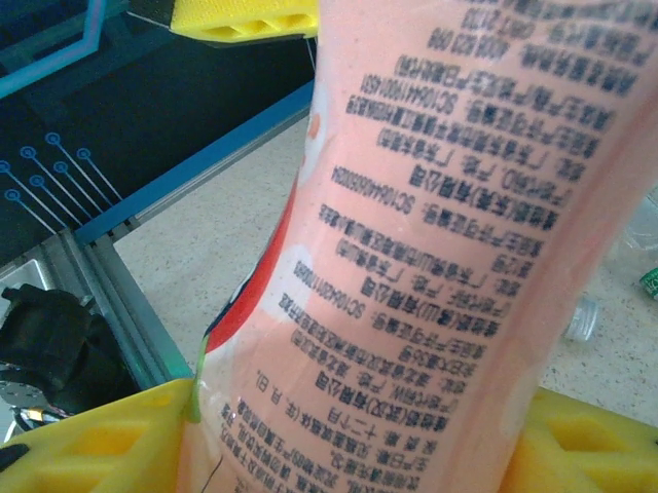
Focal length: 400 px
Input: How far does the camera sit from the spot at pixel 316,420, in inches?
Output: 2.4
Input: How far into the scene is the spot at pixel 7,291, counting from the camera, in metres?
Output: 0.326
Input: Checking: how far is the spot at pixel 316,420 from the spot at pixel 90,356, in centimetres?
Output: 40.5
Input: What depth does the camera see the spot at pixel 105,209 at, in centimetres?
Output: 66.0
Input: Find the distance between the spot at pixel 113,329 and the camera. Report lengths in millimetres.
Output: 495
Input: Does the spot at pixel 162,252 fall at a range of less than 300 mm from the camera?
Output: nope
